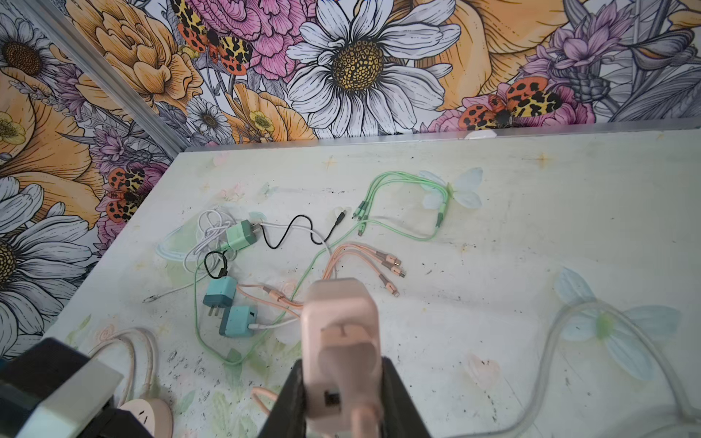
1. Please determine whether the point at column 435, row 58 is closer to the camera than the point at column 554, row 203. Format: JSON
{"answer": false}
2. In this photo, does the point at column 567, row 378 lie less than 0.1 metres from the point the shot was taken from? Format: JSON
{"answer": false}
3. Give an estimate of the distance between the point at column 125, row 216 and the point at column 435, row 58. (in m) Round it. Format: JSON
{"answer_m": 0.84}
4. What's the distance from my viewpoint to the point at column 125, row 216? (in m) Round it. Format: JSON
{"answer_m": 0.68}
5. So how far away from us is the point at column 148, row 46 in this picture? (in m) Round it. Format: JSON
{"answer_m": 0.53}
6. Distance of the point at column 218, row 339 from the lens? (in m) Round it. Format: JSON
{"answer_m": 0.39}
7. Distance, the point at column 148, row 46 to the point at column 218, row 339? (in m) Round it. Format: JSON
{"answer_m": 0.60}
